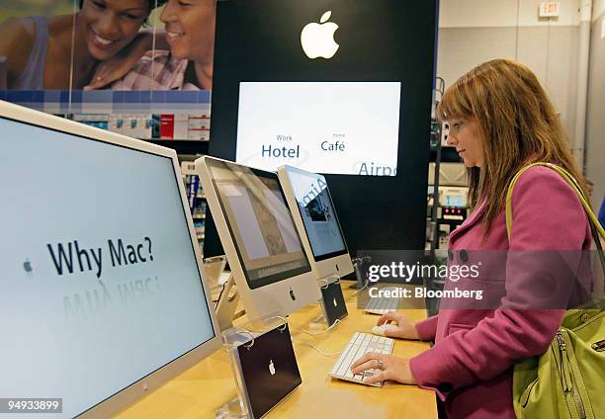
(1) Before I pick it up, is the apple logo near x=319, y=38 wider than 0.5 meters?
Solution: no
